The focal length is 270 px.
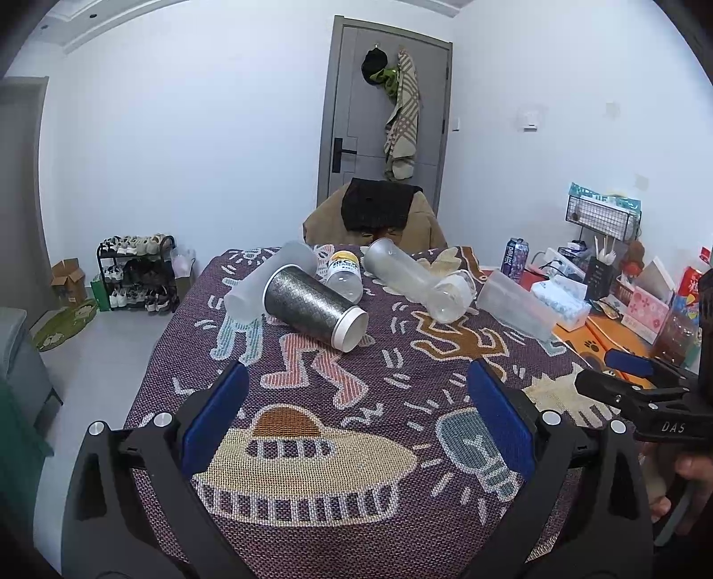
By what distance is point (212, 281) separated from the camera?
47.2 cm

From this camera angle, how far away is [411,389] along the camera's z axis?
1.013 feet

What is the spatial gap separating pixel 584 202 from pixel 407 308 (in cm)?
76.5

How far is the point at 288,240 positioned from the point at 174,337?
1.578 m

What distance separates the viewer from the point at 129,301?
149.1 centimetres

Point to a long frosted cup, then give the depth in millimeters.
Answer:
(517,303), 433 millimeters

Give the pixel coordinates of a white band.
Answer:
(450, 294)

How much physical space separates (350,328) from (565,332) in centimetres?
46.4

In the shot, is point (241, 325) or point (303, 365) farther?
point (241, 325)

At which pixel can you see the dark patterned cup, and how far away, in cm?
[312,307], 35.2 cm

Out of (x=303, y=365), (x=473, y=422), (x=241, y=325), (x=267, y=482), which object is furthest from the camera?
(x=241, y=325)

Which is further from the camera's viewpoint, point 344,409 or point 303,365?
point 303,365

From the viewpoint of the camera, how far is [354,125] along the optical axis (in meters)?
1.581

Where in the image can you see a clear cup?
(392, 267)

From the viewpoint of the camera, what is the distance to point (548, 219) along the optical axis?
983 mm

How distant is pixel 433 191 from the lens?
1.897 meters

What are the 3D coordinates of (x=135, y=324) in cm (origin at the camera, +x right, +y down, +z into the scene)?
(-153.6, 27.2, 143.4)

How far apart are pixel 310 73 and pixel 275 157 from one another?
0.626 metres

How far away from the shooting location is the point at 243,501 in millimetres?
161

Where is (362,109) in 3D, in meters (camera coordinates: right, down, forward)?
(0.039, -1.163, 1.538)

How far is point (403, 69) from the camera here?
1.365 meters

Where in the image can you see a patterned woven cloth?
[401, 356]
